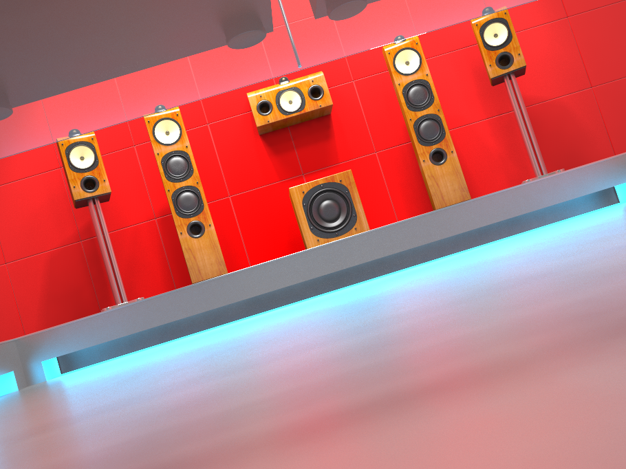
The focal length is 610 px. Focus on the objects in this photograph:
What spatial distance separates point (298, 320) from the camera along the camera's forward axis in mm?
2079

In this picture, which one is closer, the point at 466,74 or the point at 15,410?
the point at 15,410

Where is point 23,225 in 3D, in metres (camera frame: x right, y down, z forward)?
(-1.87, -0.06, 3.90)

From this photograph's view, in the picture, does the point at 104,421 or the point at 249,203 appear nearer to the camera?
the point at 104,421

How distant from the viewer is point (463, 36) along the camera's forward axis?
4.06 metres

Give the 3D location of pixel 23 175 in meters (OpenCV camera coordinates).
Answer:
(-1.88, -0.38, 3.92)

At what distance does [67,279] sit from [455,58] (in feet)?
9.56

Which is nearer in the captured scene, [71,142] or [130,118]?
[130,118]

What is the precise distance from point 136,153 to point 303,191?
1.29 metres

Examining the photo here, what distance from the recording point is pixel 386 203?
3978mm

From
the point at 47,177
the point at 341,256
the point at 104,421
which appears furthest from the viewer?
the point at 47,177

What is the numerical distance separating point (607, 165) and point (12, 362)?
3.20 m

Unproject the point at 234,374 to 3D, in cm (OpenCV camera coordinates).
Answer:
(-16, 29, 125)

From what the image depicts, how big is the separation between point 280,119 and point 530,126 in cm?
147

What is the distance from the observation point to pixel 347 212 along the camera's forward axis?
3.35 m

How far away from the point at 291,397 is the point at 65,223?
11.3 feet

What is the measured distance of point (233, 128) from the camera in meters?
3.98

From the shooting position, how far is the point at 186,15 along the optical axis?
2.22 feet

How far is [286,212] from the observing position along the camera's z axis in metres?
3.96

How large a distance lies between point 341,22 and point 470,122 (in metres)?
3.37

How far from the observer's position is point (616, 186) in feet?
11.2

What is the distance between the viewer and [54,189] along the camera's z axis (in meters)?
3.92

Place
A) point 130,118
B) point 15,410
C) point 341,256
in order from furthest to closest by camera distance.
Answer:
point 341,256 > point 15,410 > point 130,118
